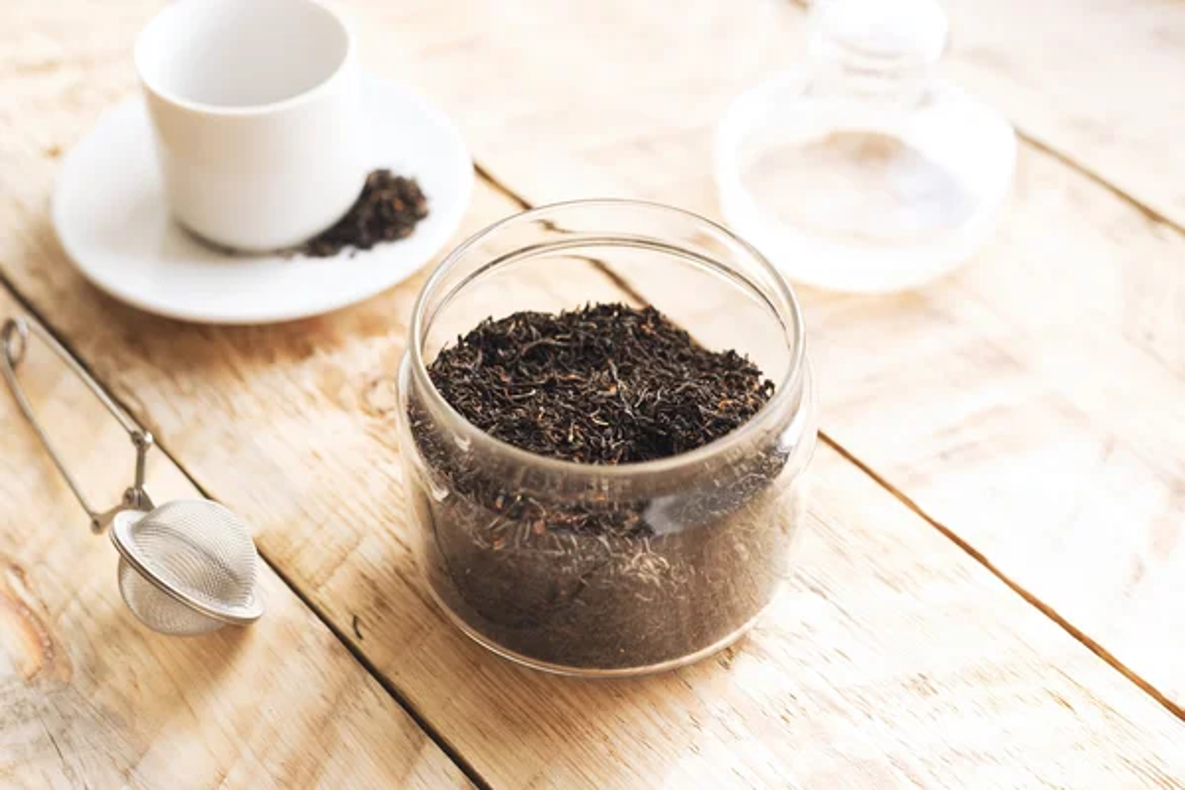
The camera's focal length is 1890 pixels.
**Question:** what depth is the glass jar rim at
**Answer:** 47.6 centimeters

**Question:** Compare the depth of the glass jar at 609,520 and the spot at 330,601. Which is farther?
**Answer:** the spot at 330,601

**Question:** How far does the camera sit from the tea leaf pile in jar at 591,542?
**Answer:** 48.9 centimeters

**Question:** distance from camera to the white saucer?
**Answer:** 64.0 centimeters

